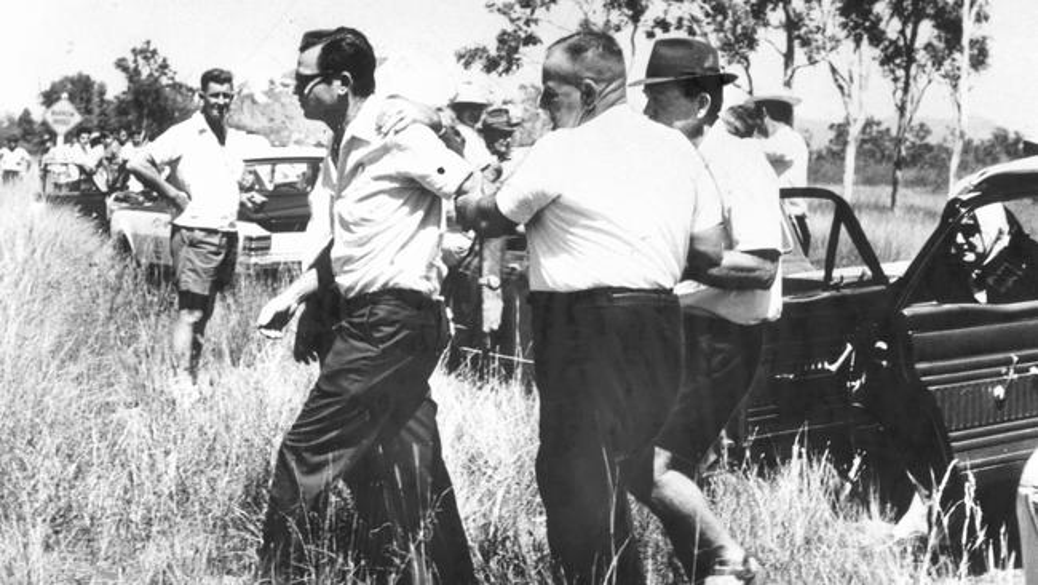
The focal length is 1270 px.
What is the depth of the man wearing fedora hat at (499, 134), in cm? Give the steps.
Edge pixels: (500, 105), (500, 161)
Real span: about 36.6 cm
Apparent span = 161 - 105 = 56 px
Depth = focal length * real span / apparent span = 1270 * 36.6 / 56 = 830.0 cm
